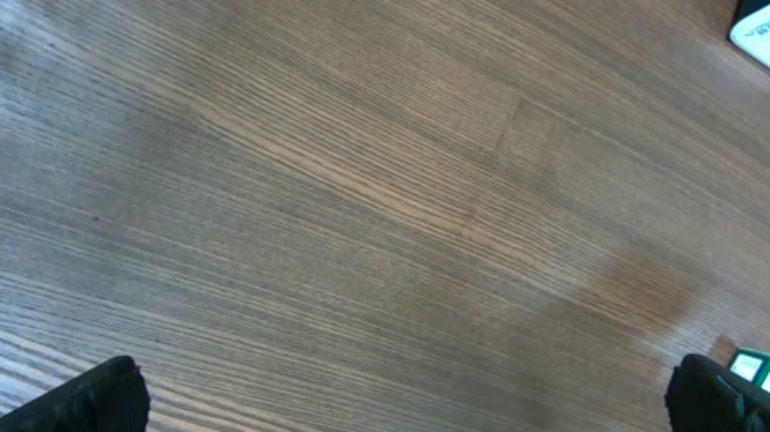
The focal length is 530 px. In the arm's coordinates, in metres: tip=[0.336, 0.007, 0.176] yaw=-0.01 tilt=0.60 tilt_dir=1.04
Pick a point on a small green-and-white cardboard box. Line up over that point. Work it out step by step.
Small green-and-white cardboard box: at (757, 366)
Spot straight below the gripper: (289, 282)
Error right in the picture ≈ 0.319 m
Error up in the picture ≈ -0.063 m
Picture right, in the arm's axes = (cos(yaw), sin(yaw)) = (cos(-0.01), sin(-0.01)) = (1.000, -0.010)
Picture up, in the arm's axes = (-sin(yaw), cos(yaw)) = (0.010, 1.000)
Move = error right × picture right + error up × picture up = 0.319 × (1.000, -0.010) + (-0.063) × (0.010, 1.000) = (0.318, -0.066) m
Target = tip + move = (0.336, 0.007) + (0.318, -0.066) = (0.654, -0.059) m
Distance to move = √(0.318² + (-0.066)²) = 0.325 m
Lined up already (within 0.02 m)? 0.325 ≥ 0.02, so no
